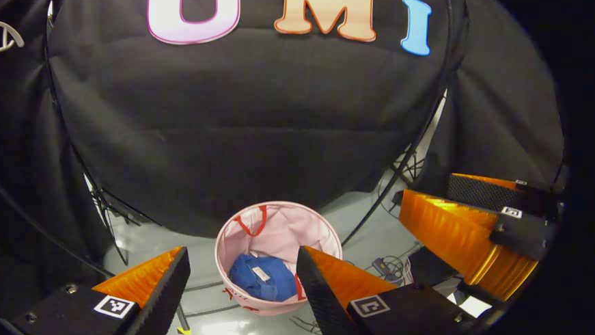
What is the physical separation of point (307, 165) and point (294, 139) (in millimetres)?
151

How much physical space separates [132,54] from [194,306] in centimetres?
109.6

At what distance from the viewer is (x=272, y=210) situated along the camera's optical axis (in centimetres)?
69.3

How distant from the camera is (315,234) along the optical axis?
688mm

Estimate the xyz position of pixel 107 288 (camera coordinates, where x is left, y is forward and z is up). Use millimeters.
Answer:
(89, 62, -73)

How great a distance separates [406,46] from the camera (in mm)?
590

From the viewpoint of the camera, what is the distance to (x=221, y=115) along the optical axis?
0.610 metres

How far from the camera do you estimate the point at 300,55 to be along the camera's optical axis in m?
0.564

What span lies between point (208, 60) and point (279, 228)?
2.170 feet

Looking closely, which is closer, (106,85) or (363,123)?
(106,85)

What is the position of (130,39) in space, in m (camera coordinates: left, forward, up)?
(0.438, 0.377, 0.420)

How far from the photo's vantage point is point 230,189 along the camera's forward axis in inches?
31.84

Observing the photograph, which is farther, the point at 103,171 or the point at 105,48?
the point at 103,171

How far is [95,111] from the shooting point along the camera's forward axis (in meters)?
0.448

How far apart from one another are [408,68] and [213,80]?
2.246ft

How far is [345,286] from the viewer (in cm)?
10.2

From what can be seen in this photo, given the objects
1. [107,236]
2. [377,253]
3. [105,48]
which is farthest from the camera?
[377,253]

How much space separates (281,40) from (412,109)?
57.0cm

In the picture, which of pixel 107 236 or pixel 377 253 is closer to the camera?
pixel 107 236

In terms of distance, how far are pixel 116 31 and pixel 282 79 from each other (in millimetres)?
544

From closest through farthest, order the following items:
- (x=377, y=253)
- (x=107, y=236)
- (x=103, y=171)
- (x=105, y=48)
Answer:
1. (x=105, y=48)
2. (x=103, y=171)
3. (x=107, y=236)
4. (x=377, y=253)

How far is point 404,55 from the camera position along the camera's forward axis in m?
0.631

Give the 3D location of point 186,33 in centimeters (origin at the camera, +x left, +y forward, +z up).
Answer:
(27.5, 43.7, 42.4)
